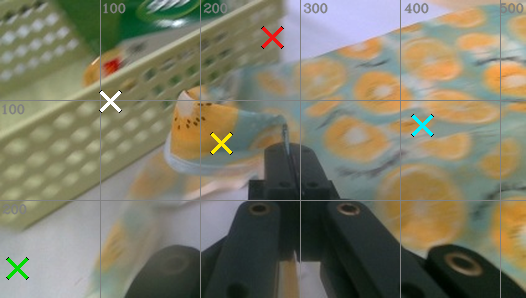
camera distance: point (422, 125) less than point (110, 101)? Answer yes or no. no
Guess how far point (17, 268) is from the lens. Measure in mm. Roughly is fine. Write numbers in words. one hundred ninety-four millimetres
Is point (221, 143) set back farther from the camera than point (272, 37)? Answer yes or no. no
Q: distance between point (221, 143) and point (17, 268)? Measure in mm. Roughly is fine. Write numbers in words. one hundred eighty-one millimetres
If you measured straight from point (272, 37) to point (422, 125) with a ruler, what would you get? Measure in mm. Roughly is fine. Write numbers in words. one hundred forty-two millimetres
